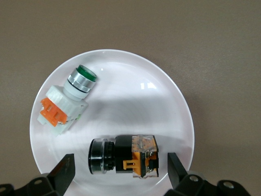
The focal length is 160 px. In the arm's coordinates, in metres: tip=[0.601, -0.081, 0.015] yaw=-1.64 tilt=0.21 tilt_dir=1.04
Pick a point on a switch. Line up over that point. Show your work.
Switch: at (122, 160)
Going straight down, the gripper lands at: (121, 156)
Gap right in the image ≈ 0.006 m
Gap up in the image ≈ 0.002 m
Image right, in the arm's axes = (cos(yaw), sin(yaw)) = (cos(-1.64), sin(-1.64)) = (-0.069, -0.998)
Image up, in the arm's axes = (-sin(yaw), cos(yaw)) = (0.998, -0.069)
Move = gap right × image right + gap up × image up = 0.006 × (-0.069, -0.998) + 0.002 × (0.998, -0.069) = (0.002, -0.006) m
Goal = tip + move = (0.601, -0.081) + (0.002, -0.006) = (0.603, -0.087) m
Distance to move = √(0.002² + (-0.006)²) = 0.006 m
Already lined up (within 0.02 m)? 0.006 < 0.02, so yes
